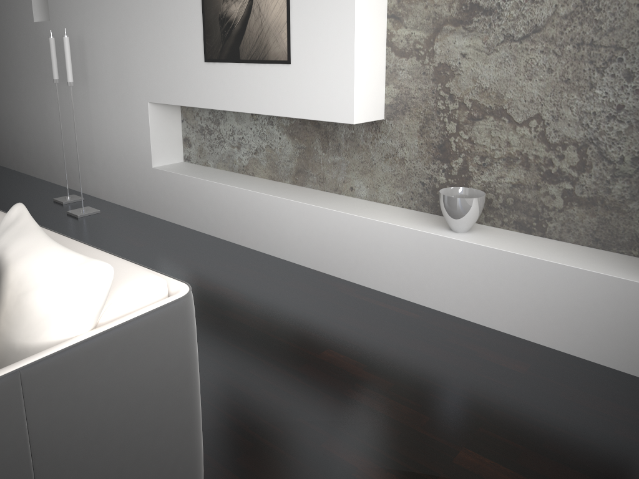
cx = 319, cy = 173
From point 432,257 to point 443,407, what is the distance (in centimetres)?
82

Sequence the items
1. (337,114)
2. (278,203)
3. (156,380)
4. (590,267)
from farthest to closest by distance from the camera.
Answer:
(278,203)
(337,114)
(590,267)
(156,380)

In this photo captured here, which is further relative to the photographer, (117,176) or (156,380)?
(117,176)

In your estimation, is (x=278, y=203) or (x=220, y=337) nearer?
(x=220, y=337)

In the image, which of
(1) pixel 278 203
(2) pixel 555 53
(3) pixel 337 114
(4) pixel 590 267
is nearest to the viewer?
(4) pixel 590 267

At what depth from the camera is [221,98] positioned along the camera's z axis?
11.4 ft

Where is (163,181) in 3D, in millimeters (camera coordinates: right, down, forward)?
(-1148, 60, 4034)

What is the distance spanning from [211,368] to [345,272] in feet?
3.40

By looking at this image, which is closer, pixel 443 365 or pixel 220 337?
pixel 443 365

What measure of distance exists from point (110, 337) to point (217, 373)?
1073 millimetres

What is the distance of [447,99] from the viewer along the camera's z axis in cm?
277

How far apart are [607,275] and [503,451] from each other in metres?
0.83

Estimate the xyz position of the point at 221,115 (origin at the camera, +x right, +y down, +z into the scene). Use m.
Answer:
(-0.70, -0.42, 3.92)

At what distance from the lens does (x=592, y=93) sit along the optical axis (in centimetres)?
234

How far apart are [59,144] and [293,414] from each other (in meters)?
3.99

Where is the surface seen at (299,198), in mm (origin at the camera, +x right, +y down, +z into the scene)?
(-120, 145, 3261)

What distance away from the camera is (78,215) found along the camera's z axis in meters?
4.16

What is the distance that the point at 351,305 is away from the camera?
8.99 ft

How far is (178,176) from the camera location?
12.8ft

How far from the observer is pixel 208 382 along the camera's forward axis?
211 centimetres

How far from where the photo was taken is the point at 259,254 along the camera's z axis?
3.43 m

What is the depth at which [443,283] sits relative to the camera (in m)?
2.64

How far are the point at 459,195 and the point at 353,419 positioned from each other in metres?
1.27
